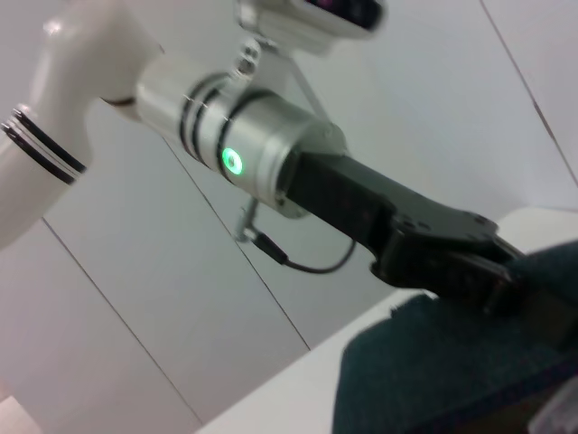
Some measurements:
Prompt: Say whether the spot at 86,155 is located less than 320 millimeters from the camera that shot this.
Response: No.

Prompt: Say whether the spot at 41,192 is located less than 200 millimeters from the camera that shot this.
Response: No.

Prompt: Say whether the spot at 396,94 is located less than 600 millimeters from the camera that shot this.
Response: No.

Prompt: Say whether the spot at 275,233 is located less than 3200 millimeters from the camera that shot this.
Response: Yes.

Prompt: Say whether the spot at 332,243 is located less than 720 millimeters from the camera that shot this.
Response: No.

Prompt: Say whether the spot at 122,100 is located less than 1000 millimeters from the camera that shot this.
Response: Yes.

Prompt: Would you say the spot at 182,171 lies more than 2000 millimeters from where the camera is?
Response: No.

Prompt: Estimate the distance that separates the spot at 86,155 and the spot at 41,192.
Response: 42 millimeters.

